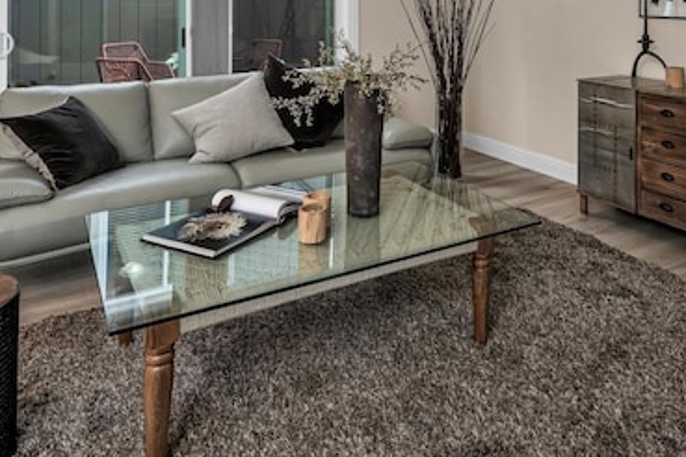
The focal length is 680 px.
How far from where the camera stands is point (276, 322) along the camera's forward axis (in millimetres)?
2758

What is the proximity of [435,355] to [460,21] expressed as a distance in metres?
3.35

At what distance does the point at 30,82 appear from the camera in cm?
469

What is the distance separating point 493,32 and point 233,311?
4290 mm

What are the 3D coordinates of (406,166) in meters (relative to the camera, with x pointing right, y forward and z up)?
(0.34, 3.57, 0.33)

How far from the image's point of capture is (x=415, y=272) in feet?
10.5

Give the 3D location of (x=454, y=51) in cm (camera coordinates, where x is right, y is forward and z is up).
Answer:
(83, 493, 132)

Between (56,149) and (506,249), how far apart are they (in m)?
2.18

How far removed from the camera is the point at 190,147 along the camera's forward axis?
3814 millimetres

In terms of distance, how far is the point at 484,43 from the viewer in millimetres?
5655

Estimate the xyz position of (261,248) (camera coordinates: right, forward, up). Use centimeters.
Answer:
(-26, 233, -6)

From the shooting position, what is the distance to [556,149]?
4.99 meters

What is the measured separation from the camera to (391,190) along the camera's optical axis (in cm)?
302

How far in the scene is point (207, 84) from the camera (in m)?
4.00

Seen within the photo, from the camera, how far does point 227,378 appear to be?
2375mm

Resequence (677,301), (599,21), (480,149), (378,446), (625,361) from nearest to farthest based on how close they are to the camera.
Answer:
(378,446), (625,361), (677,301), (599,21), (480,149)

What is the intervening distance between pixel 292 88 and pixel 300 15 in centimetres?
173

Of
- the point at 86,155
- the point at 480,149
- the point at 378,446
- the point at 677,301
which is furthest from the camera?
the point at 480,149

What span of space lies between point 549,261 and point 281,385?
5.19ft

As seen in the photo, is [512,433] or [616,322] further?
[616,322]

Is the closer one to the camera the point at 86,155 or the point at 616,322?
the point at 616,322

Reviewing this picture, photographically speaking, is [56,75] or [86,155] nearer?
[86,155]

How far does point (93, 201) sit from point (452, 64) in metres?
2.75
